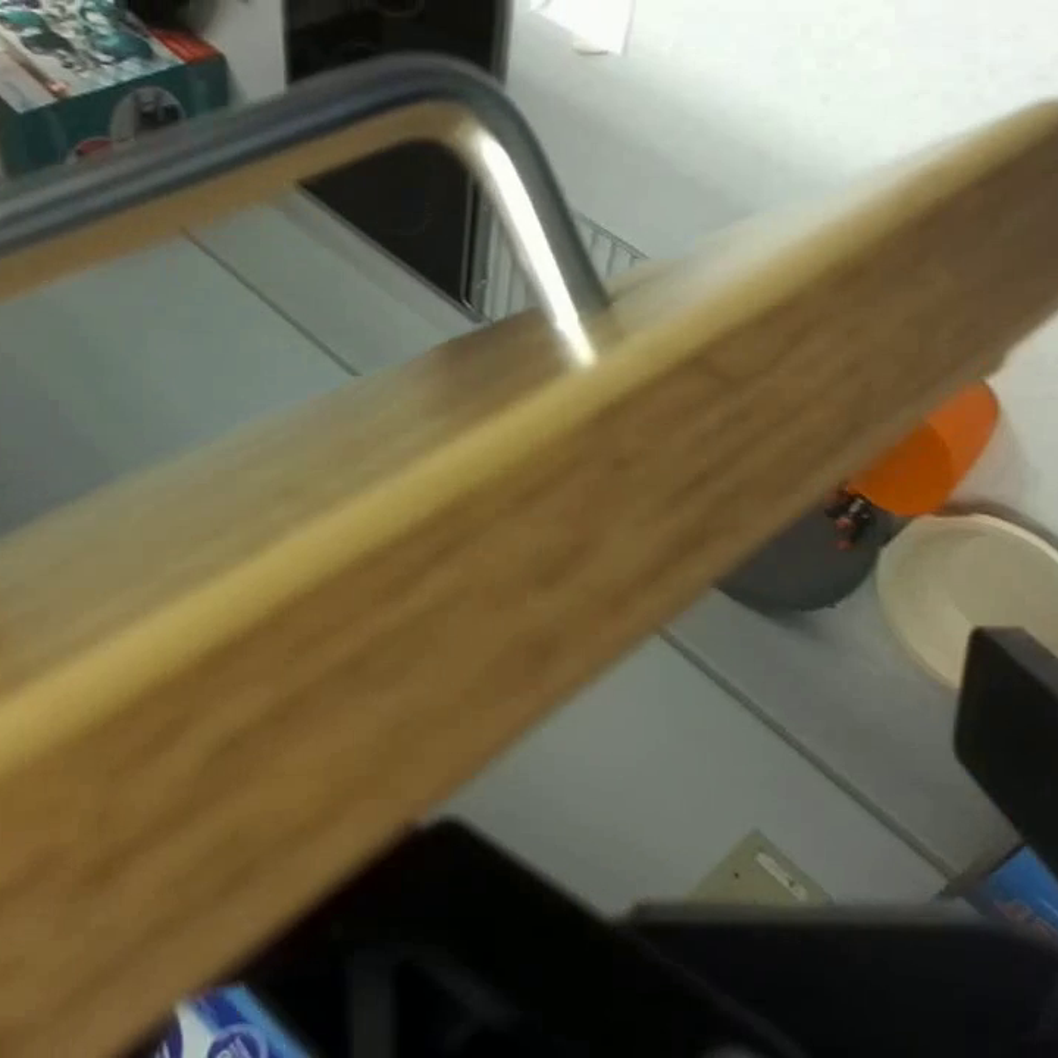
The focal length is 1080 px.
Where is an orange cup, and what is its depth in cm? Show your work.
Position in the image: (908, 482)
Edge pixels: (880, 506), (998, 408)
Apparent size = √((998 - 880)² + (506 - 408)²) = 153 px
Actual size ≈ 9.8 cm
Depth = focal length · actual size / apparent size = 1080 · 9.8 / 153 = 69.2 cm
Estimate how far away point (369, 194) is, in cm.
108.6
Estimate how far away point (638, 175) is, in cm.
81.2
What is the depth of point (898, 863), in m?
0.780
